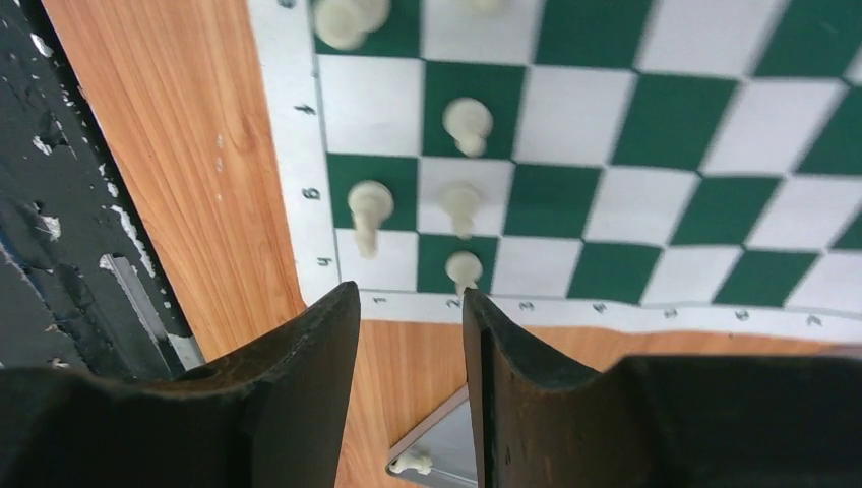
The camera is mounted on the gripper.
| end effector to the board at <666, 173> axial | 5 cm |
| the cream-white pawn at <458, 193> distance along gripper axis | 5 cm |
| fingertips to the white pawn at <369, 197> | 5 cm |
